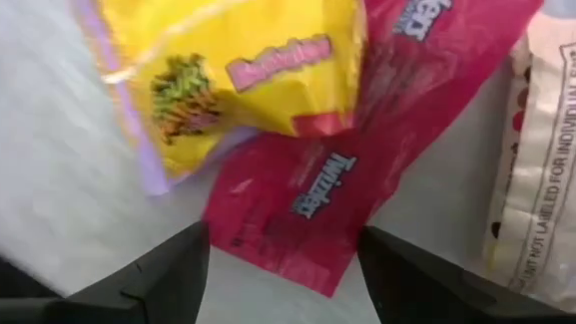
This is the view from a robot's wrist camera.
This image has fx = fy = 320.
In a mirror-image copy of this picture, where would the white packet at (546, 149) be relative to the red packet at (326, 199): left or right? left
If a sideways scanning beam hits the white packet at (546, 149) after the red packet at (326, 199), is it travelling toward the right or left? right
